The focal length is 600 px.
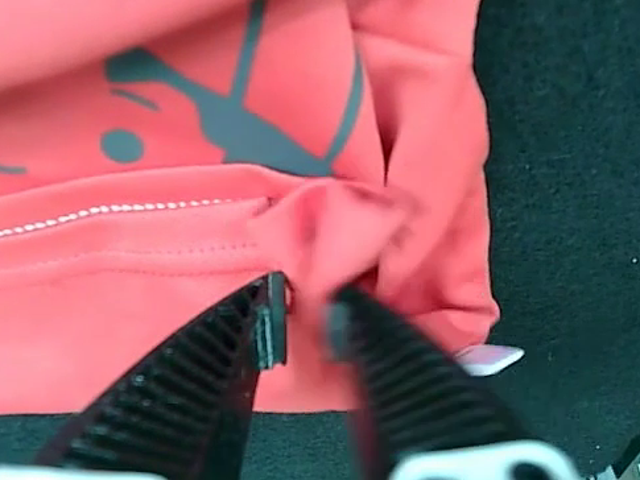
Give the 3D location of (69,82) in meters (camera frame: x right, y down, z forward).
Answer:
(-0.049, -0.031, 0.117)

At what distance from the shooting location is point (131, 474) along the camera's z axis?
0.081 meters

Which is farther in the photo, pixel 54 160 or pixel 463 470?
pixel 54 160

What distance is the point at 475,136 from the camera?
11.9cm

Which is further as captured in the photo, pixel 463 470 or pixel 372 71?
pixel 372 71

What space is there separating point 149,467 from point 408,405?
3.8 cm

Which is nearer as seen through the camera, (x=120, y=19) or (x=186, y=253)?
(x=120, y=19)

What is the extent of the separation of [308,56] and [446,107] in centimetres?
2.8

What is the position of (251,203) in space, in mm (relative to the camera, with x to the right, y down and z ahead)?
(-15, -8, 131)

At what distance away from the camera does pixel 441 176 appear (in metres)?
0.121

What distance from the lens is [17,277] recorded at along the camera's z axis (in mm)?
145

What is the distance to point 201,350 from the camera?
0.349 ft

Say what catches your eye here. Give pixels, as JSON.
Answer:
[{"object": "crumpled red fabric shirt", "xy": [124, 9]}]

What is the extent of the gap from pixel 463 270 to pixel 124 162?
78 mm

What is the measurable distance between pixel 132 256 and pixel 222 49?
0.054 metres

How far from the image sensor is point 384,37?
0.110 meters

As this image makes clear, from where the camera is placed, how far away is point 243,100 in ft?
0.385

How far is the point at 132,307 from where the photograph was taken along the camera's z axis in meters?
0.147
